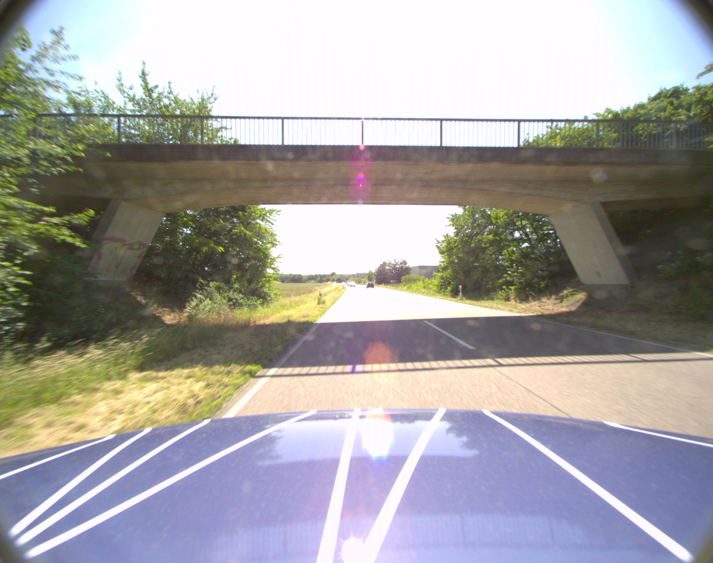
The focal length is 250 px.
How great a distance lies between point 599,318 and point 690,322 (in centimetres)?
206

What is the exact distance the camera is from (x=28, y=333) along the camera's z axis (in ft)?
16.5

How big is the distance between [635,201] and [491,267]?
8109 mm

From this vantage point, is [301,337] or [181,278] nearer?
[301,337]

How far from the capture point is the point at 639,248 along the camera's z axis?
38.5ft

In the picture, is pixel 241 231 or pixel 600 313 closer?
pixel 600 313

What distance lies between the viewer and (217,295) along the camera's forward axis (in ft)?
40.6

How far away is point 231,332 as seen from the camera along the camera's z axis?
25.9 feet

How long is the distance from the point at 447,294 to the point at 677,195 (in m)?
17.2

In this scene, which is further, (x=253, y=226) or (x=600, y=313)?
(x=253, y=226)

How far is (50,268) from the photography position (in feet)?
18.8

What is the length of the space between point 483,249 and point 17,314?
75.6ft

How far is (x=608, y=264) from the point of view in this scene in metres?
10.0

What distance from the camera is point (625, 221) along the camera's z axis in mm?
13308

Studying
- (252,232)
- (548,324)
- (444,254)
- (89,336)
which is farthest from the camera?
(444,254)

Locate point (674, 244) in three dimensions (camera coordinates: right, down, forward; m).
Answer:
(13.16, -1.65, 10.41)

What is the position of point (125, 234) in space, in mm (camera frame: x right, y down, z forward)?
(-9268, -1977, 10001)

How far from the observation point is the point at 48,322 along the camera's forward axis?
5.66 meters

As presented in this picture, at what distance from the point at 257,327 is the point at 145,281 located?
7143mm

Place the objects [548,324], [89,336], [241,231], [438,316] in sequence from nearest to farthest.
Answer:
[89,336]
[548,324]
[438,316]
[241,231]

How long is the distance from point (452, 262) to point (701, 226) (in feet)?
50.4

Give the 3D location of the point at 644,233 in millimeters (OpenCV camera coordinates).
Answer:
(14594, -2589, 12745)

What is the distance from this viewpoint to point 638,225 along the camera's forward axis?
13.1m
